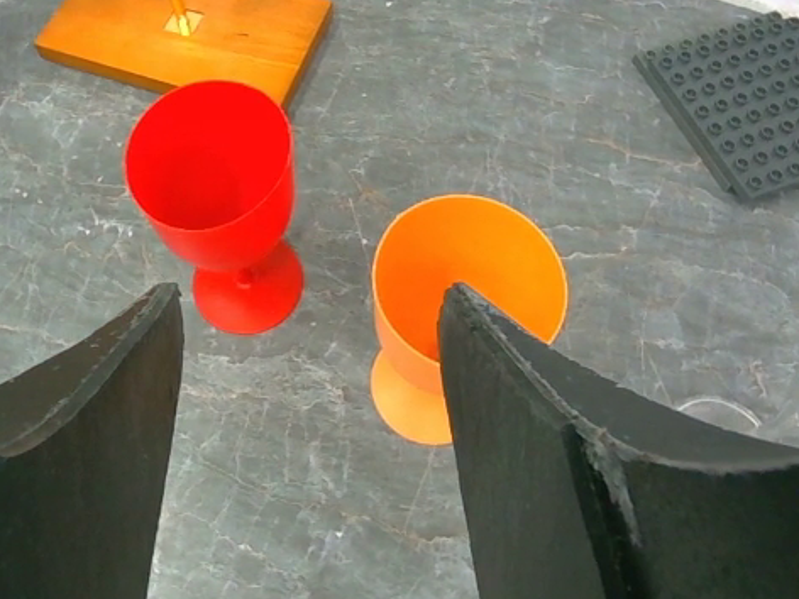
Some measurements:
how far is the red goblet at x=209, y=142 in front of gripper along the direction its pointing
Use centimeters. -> Close to 19.8 cm.
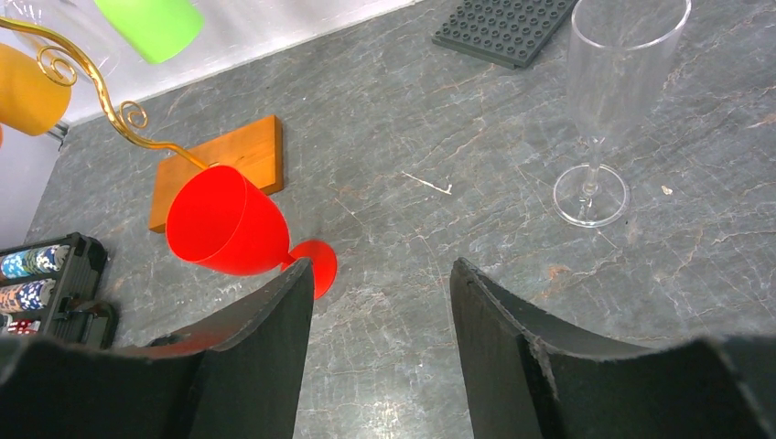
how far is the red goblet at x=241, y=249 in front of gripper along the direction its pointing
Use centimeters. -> Close to 9.6 cm.
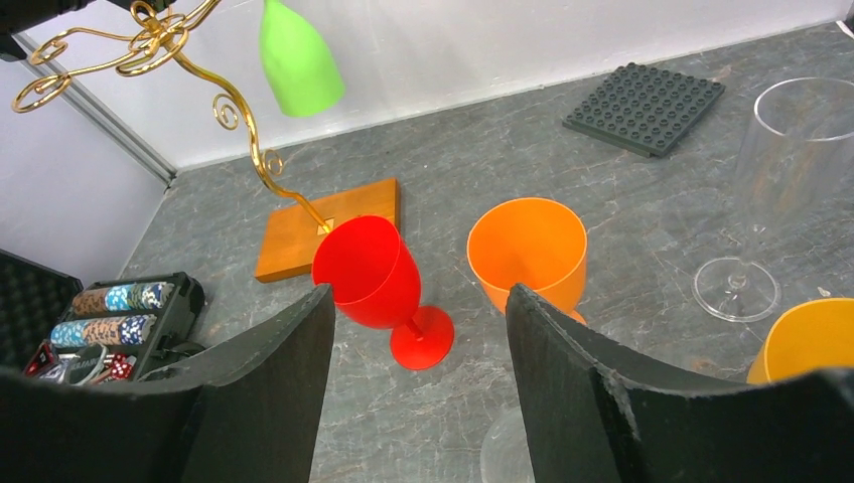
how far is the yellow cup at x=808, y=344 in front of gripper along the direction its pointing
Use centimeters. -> Close to 2.7 cm.
